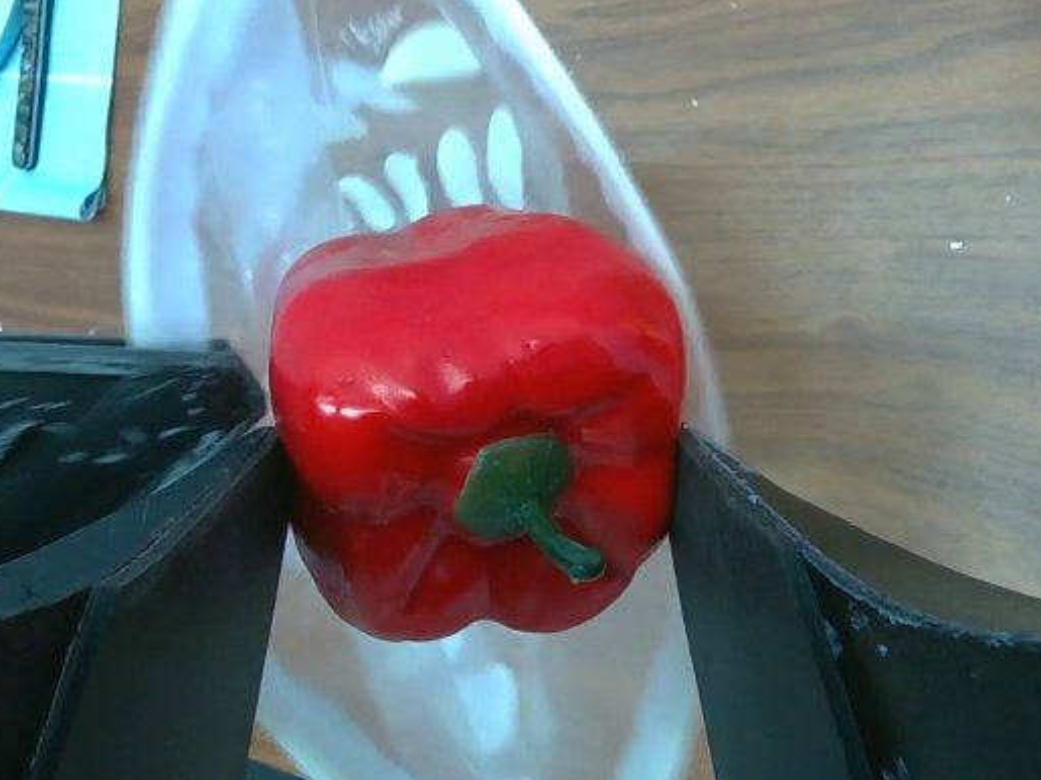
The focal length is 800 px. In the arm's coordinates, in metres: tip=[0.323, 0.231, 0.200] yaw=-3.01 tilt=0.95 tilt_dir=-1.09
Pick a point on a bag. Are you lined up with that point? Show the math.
Bag: at (352, 79)
Going straight down, the gripper lands at: (479, 445)
Error right in the image ≈ -0.149 m
Error up in the image ≈ 0.142 m
Image right, in the arm's axes = (cos(yaw), sin(yaw)) = (cos(-3.01), sin(-3.01)) = (-0.991, -0.131)
Image up, in the arm's axes = (-sin(yaw), cos(yaw)) = (0.131, -0.991)
Move = error right * image right + error up * image up = -0.149 * (-0.991, -0.131) + 0.142 * (0.131, -0.991) = (0.166, -0.121) m
New position = tip + move = (0.323, 0.231) + (0.166, -0.121) = (0.489, 0.110) m
Length of the move = sqrt(0.166^2 + (-0.121)^2) = 0.205 m
Lined up (within 0.02 m)? 0.205 >= 0.02, so no
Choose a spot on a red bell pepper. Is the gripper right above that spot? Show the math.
Red bell pepper: at (478, 366)
Going straight down, the gripper lands at: (479, 445)
Error right in the image ≈ 0.013 m
Error up in the image ≈ 0.015 m
Image right, in the arm's axes = (cos(yaw), sin(yaw)) = (cos(-3.01), sin(-3.01)) = (-0.991, -0.131)
Image up, in the arm's axes = (-sin(yaw), cos(yaw)) = (0.131, -0.991)
Move = error right * image right + error up * image up = 0.013 * (-0.991, -0.131) + 0.015 * (0.131, -0.991) = (-0.011, -0.017) m
New position = tip + move = (0.323, 0.231) + (-0.011, -0.017) = (0.312, 0.214) m
Length of the move = sqrt((-0.011)^2 + (-0.017)^2) = 0.02025 m
Lined up (within 0.02 m)? 0.02025 >= 0.02, so no
